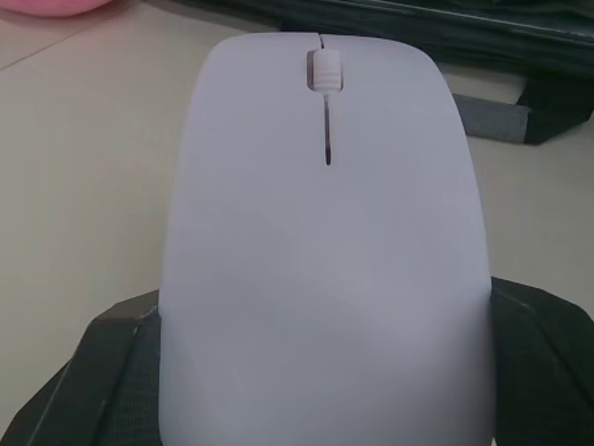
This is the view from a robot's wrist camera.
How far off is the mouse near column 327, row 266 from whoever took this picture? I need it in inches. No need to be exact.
3
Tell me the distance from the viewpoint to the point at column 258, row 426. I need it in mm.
76
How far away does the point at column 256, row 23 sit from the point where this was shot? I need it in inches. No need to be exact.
12
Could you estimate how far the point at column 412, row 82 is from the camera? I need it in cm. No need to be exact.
11
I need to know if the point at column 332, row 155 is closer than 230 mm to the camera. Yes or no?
yes
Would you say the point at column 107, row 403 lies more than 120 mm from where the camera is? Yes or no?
no
